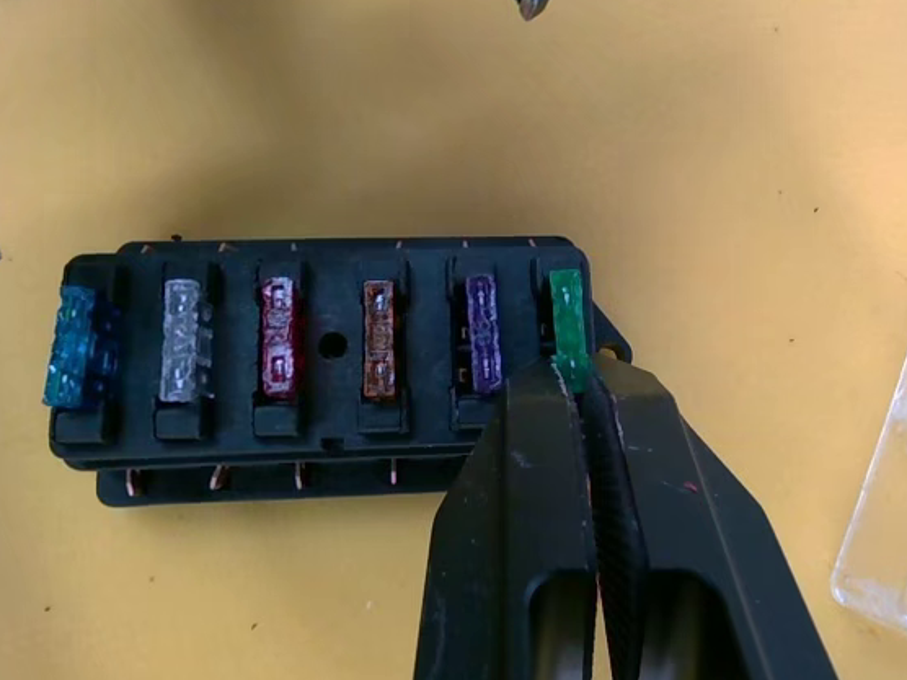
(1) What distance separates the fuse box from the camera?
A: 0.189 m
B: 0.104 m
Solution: B
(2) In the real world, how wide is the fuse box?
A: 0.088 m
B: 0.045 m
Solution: B
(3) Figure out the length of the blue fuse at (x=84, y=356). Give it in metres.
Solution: 0.018 m
